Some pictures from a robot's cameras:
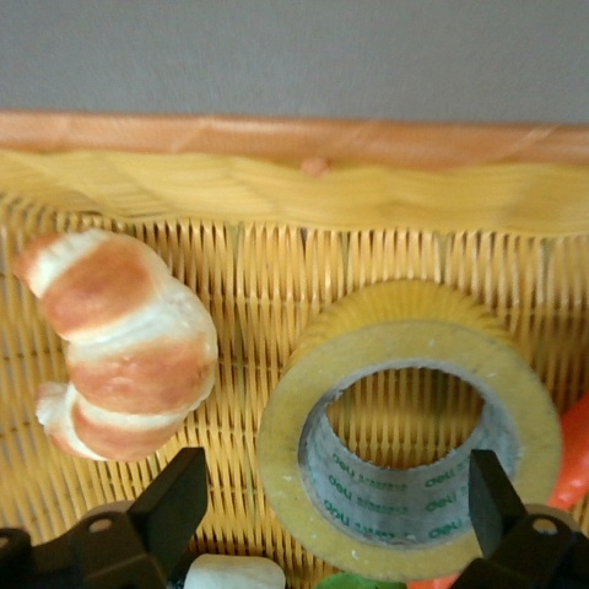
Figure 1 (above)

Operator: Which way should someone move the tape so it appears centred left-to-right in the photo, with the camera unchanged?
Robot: Left
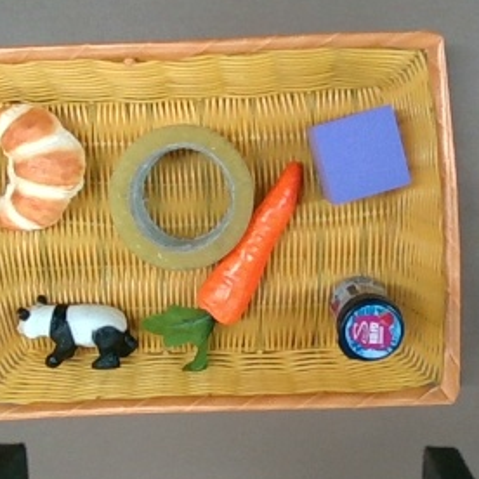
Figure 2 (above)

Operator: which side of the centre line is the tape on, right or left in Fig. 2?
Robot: Left
